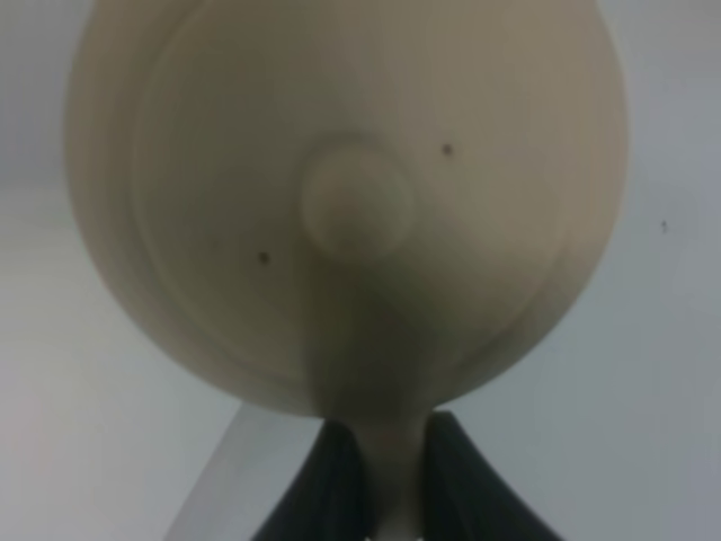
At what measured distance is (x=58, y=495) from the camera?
1.106ft

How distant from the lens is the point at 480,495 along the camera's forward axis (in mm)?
88

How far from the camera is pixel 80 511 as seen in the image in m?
0.36

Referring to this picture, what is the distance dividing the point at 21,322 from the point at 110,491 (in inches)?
6.91

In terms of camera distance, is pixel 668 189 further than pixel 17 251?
Yes

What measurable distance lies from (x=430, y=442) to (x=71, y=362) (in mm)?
205

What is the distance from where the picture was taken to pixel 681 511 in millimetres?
363

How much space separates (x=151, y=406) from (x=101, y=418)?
26 millimetres

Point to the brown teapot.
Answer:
(338, 169)

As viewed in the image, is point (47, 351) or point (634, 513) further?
point (634, 513)

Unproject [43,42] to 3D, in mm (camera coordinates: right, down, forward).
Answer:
(-77, -55, 166)

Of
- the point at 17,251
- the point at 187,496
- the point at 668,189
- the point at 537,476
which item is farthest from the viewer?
the point at 187,496

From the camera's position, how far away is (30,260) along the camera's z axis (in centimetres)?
21.5

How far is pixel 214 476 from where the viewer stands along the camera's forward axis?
44.4 centimetres

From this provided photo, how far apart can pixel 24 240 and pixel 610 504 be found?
1.021 feet

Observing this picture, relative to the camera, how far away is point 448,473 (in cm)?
9.3

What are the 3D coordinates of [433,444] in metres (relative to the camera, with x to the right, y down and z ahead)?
(0.010, 0.026, 0.102)

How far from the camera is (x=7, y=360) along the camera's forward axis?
242 mm
